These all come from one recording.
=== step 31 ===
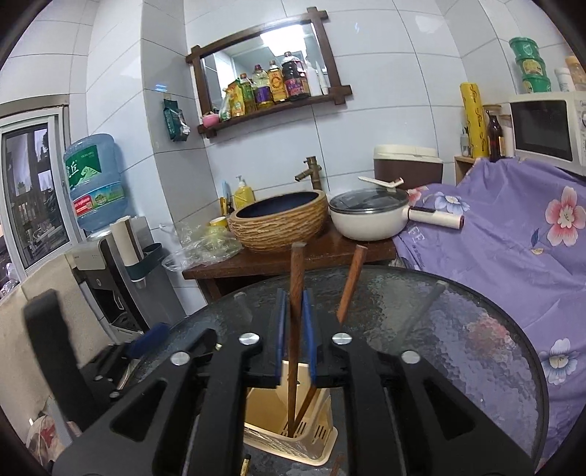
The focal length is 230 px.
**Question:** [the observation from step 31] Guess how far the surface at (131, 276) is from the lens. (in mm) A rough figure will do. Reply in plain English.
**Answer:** It's roughly 682mm from the lens.

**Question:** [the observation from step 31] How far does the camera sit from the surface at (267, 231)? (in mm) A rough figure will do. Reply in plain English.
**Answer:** Around 730mm.

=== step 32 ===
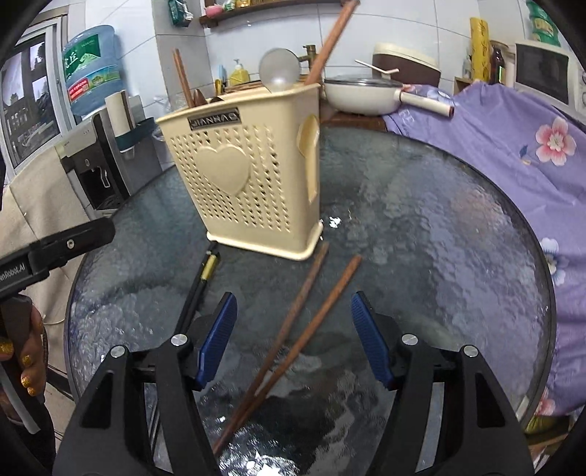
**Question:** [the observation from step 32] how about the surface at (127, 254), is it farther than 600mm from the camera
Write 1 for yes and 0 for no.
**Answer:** 0

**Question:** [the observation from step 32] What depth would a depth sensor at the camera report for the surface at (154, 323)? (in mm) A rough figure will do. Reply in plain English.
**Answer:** Around 183mm.

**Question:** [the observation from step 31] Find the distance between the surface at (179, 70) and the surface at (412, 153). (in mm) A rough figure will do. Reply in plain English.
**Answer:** 1194mm or so.

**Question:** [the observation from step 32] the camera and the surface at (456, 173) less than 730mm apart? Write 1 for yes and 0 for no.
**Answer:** 1

